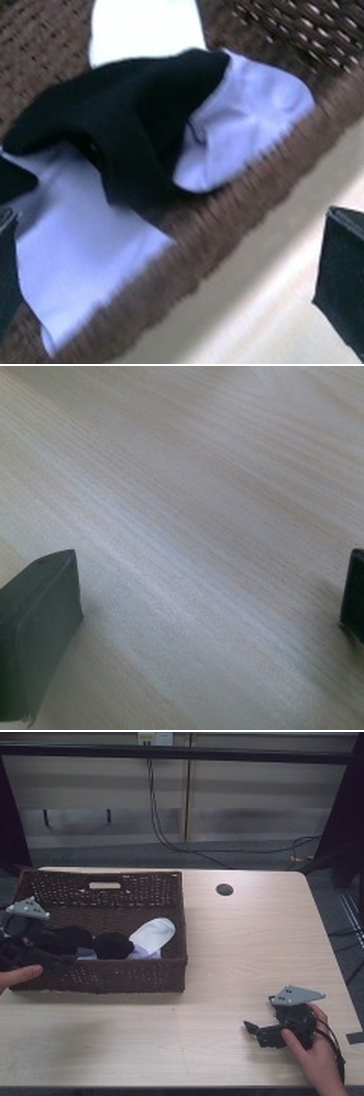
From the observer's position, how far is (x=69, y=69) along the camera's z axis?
0.308 meters

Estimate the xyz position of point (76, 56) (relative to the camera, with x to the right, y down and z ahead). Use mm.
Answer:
(-77, -91, 315)

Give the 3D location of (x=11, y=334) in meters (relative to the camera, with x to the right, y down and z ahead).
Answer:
(-0.093, 0.083, 0.227)

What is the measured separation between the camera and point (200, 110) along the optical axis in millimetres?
270

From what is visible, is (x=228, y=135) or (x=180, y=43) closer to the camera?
(x=228, y=135)

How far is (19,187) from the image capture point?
23.3 centimetres

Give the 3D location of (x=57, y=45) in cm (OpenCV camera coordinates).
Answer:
(-9.1, -9.9, 31.6)

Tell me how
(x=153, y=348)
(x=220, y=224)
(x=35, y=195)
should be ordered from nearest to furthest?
1. (x=220, y=224)
2. (x=153, y=348)
3. (x=35, y=195)

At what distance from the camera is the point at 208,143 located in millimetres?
262

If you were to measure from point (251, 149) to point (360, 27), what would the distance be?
10.4cm

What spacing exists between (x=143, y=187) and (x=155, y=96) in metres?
0.049

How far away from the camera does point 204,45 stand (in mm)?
320

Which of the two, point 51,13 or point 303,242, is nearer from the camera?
point 303,242

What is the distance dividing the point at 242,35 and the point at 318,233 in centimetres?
15.4

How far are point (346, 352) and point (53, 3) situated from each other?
12.21 inches

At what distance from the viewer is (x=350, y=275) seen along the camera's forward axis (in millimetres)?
92

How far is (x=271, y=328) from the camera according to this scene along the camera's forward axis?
0.253 metres

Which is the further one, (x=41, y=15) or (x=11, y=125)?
(x=41, y=15)

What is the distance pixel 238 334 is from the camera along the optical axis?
24.9cm

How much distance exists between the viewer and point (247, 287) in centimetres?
26.1

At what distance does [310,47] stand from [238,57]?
0.184 feet

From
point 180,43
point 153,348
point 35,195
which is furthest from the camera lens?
point 180,43

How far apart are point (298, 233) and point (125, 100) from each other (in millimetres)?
136
